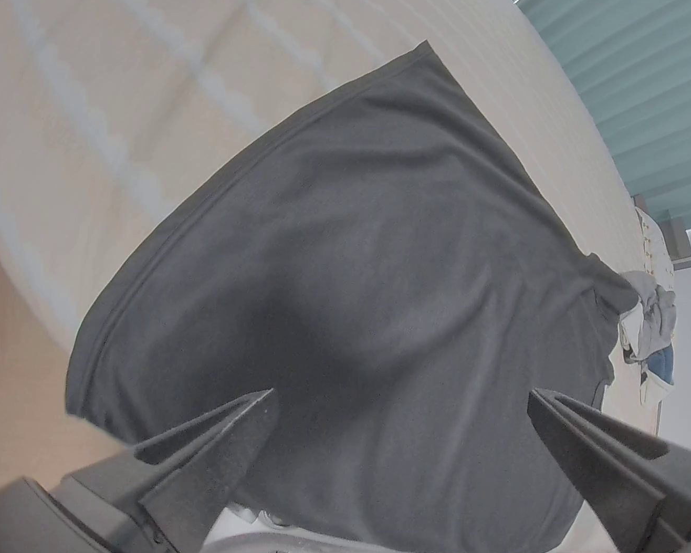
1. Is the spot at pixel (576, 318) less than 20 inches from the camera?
yes
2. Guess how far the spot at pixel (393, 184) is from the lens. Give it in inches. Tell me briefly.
It's 7.6 inches away.
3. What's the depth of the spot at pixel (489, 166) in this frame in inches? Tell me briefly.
Looks like 9.9 inches.
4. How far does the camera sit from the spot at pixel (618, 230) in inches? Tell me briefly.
Its depth is about 22.1 inches.
